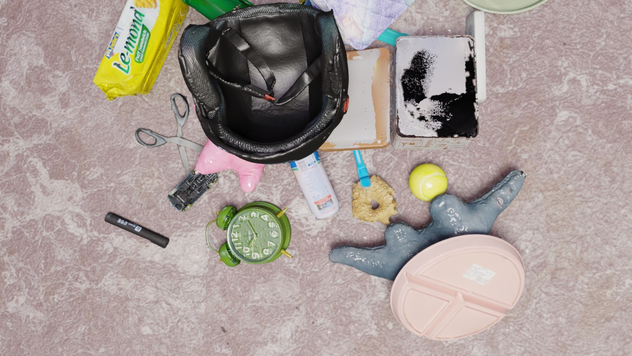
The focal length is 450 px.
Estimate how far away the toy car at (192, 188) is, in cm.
84.9
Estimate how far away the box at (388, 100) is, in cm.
75.5
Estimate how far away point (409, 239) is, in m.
0.725
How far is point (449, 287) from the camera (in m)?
0.731
